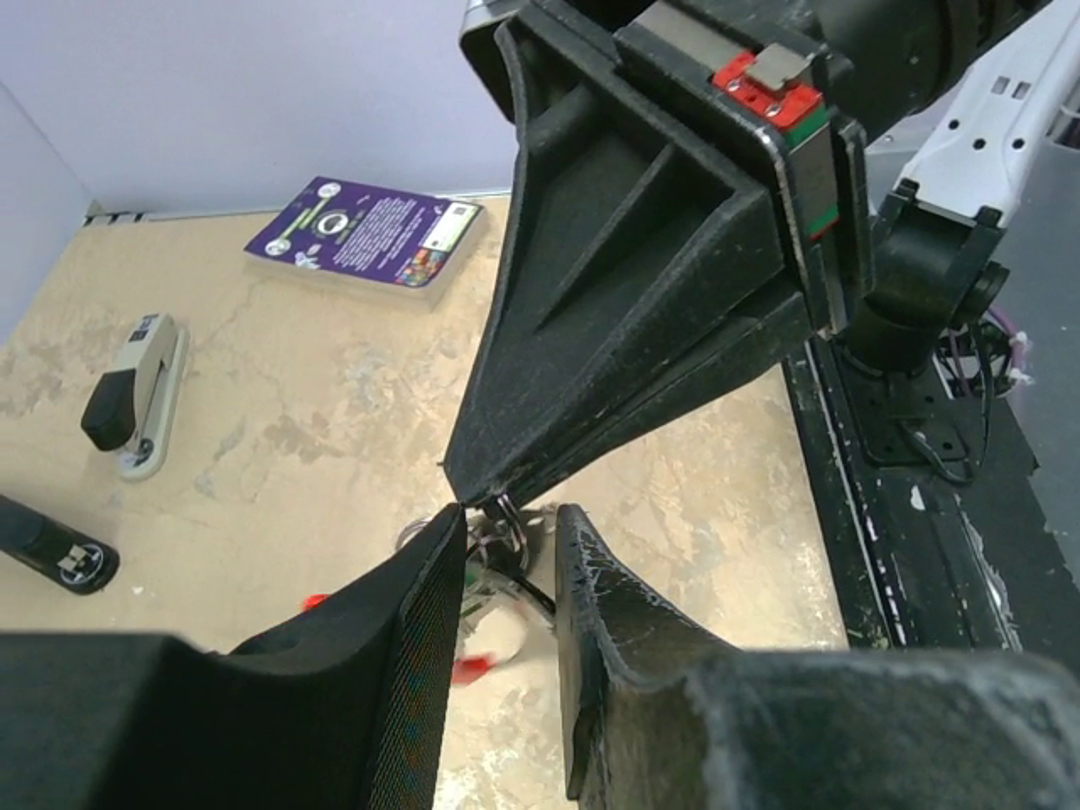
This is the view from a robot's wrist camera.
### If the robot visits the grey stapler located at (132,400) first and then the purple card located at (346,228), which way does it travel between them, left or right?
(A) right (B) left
(A)

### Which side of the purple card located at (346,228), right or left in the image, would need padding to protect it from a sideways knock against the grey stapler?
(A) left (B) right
(A)

